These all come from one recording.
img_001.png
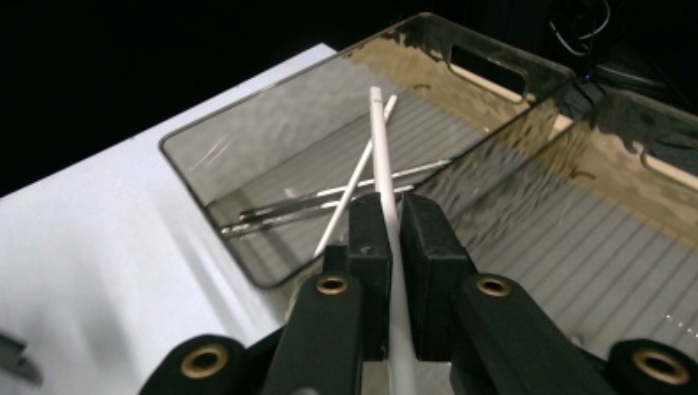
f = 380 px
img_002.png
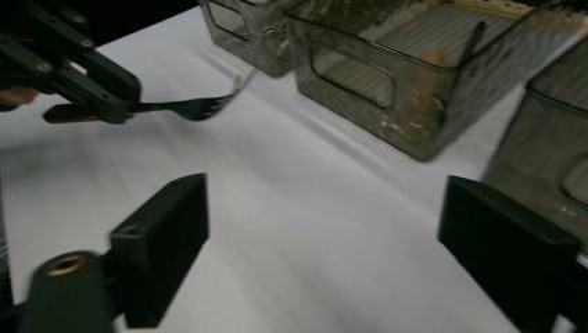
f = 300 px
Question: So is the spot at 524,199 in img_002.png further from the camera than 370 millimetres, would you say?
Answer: nope

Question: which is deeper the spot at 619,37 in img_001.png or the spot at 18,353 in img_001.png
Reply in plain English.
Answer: Looking at the spot at 619,37 in img_001.png and the spot at 18,353 in img_001.png, the one further back is the spot at 619,37 in img_001.png.

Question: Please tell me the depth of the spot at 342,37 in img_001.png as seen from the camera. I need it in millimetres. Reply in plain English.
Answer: Relative to the camera, the spot at 342,37 in img_001.png sits at a depth of 612 millimetres.

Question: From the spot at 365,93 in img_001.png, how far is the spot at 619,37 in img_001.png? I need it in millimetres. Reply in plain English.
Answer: The distance separating the spot at 365,93 in img_001.png and the spot at 619,37 in img_001.png is roughly 1483 millimetres.

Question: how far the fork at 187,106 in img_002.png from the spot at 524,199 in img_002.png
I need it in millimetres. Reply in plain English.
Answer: The fork at 187,106 in img_002.png and the spot at 524,199 in img_002.png sit about 201 millimetres from each other.

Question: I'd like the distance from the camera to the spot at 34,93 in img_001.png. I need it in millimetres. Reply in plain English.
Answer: Along the camera's viewing axis, the spot at 34,93 in img_001.png is 381 millimetres out.

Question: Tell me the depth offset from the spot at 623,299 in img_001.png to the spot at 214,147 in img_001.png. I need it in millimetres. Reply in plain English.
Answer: From the camera, the spot at 214,147 in img_001.png is more distant than the spot at 623,299 in img_001.png by 62 millimetres.

